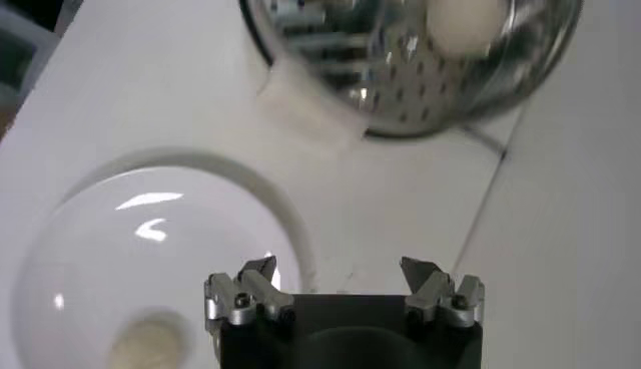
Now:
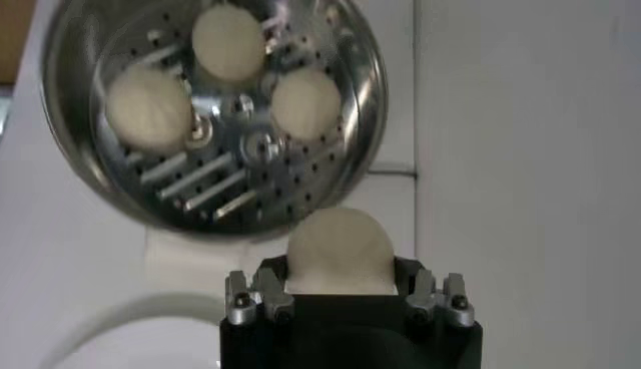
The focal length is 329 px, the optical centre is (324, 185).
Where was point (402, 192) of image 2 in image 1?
[484, 168]
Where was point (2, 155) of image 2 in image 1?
out of view
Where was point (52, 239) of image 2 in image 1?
[140, 65]
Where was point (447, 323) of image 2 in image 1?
on the gripper
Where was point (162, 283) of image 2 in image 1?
[227, 155]
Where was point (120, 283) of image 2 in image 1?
[189, 137]
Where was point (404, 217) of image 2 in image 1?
[476, 194]
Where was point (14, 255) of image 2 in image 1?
[102, 65]
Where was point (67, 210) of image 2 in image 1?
[163, 42]
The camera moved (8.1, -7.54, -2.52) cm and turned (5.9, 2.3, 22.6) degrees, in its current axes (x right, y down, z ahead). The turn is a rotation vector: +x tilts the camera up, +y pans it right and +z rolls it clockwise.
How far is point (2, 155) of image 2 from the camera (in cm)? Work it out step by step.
Match in image 1: out of view, so can't triangulate
Depth ≈ 42.5 cm
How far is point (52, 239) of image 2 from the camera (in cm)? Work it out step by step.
Match in image 1: (140, 65)
Lens distortion: small
With the camera's turn undone = (140, 65) rotated by (-5.9, -2.3, -22.6) degrees = (101, 181)
Parallax in y = 181 - 239 = -58 px
Pixels from centre = 181 - 185 = -4 px
Depth = (focal length * move down - pixels from centre * move ahead) / parallax = (329 * (-7.54) - (-4) * (-2.52)) / (-58) = (-2480.66 - 10.08) / (-58) = -2490.74 / (-58) = 42.9 cm
